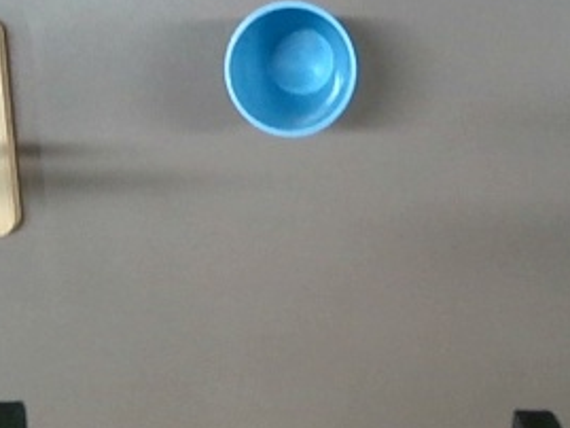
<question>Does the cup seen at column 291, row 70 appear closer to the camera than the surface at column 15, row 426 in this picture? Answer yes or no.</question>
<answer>No.</answer>
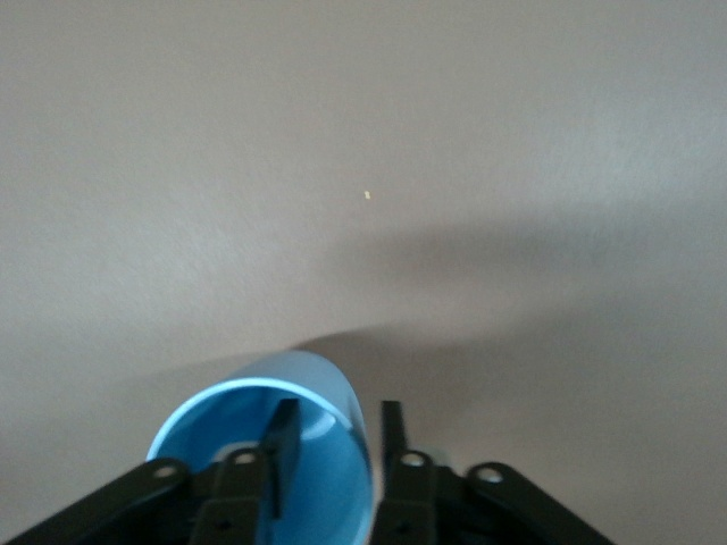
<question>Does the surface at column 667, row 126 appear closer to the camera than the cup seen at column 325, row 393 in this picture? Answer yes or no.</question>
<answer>No.</answer>
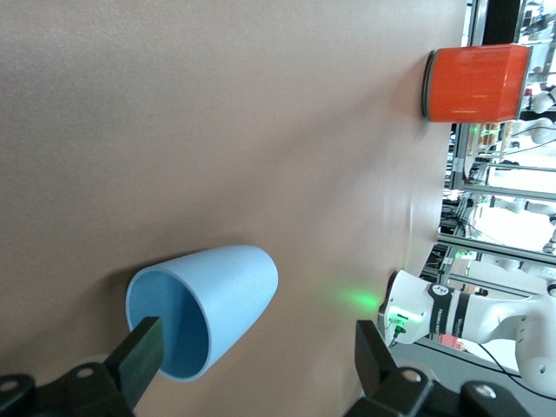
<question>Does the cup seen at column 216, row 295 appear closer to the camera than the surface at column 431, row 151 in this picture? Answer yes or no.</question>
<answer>Yes.</answer>
